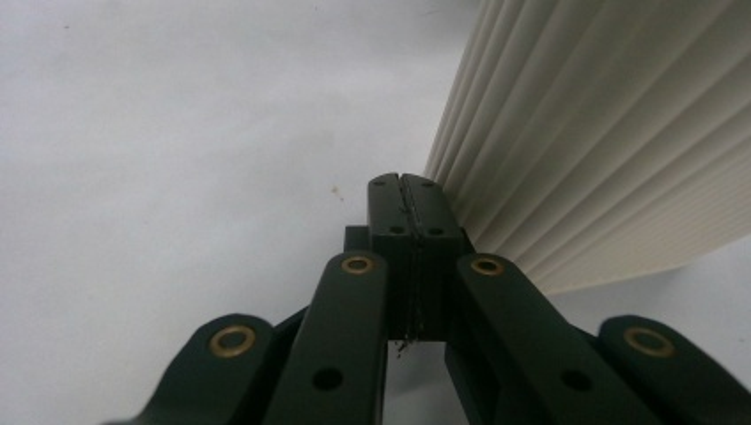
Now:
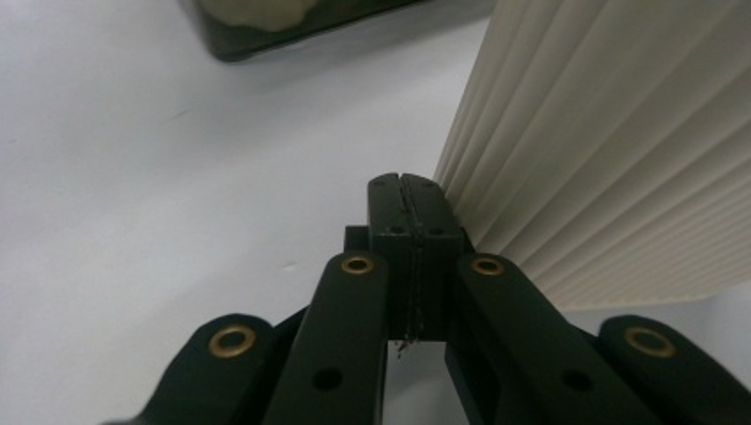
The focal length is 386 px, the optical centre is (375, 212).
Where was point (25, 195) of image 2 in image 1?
[335, 39]
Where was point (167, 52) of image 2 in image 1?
out of view
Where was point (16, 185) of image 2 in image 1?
[328, 31]
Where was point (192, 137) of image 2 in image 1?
[448, 24]
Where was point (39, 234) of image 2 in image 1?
[347, 65]
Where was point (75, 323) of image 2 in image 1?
[378, 123]
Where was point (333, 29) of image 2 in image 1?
out of view
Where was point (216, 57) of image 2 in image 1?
out of view
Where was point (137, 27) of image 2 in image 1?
out of view
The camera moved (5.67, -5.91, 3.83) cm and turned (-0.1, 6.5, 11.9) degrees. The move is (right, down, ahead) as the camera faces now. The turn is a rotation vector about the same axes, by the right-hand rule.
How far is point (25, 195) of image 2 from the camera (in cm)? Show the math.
In image 1: (335, 39)
Lens distortion: small
With the camera's turn undone = (335, 39) rotated by (0.1, -6.5, -11.9) degrees = (254, 51)
Shift in x = 254 − 25 = 229 px
Pixels from centre = 254 − 375 = -121 px
Depth = (focal length × move right − pixels from centre × move ahead) ÷ shift = (386 × 5.67 − (-121) × 3.83) ÷ 229 = (2188.62 − (-463.43)) ÷ 229 = 2652.05 ÷ 229 = 11.6 cm
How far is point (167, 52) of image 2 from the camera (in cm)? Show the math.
In image 1: out of view, so can't triangulate
Depth ≈ 14.5 cm
